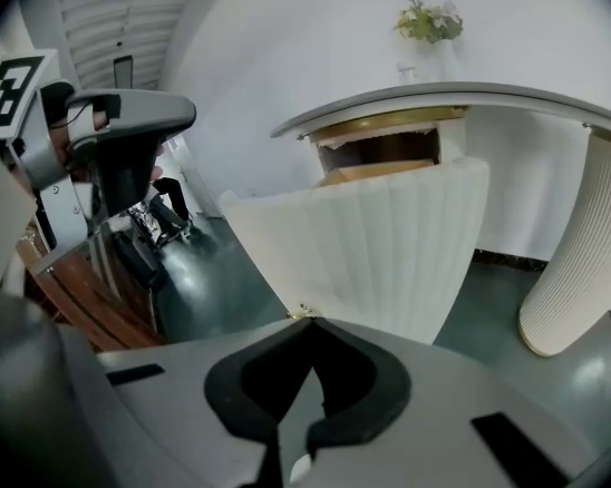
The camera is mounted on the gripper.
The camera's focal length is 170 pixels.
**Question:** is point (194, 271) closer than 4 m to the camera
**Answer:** Yes

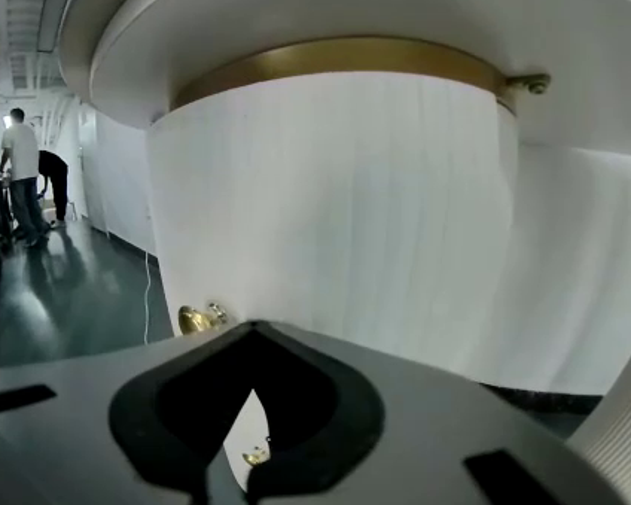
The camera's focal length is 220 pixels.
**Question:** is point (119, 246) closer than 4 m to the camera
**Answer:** Yes

